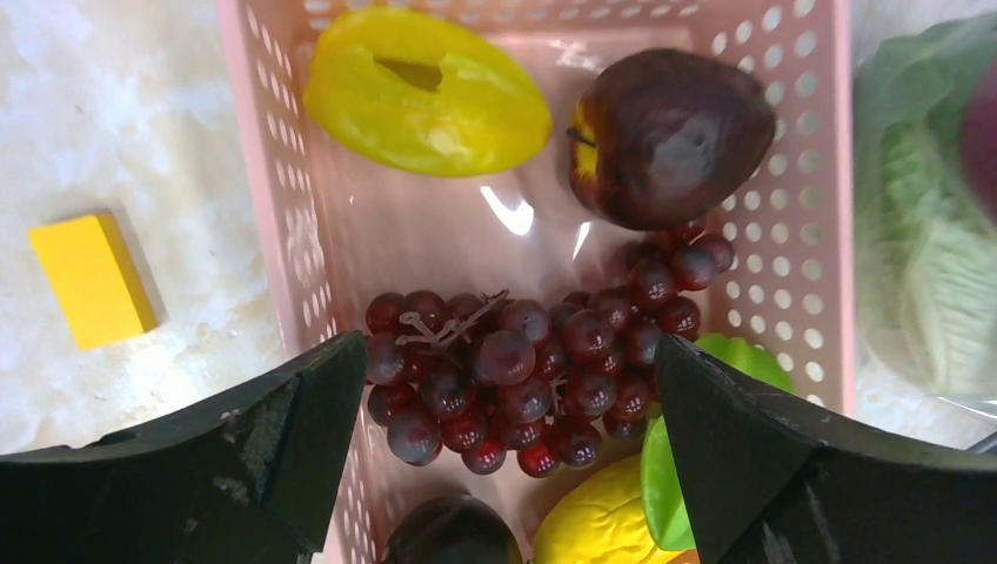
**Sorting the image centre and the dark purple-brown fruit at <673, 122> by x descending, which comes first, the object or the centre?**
the object

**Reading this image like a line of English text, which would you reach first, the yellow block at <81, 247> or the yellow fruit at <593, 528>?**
the yellow block

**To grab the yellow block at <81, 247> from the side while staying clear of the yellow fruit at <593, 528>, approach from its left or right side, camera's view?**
left

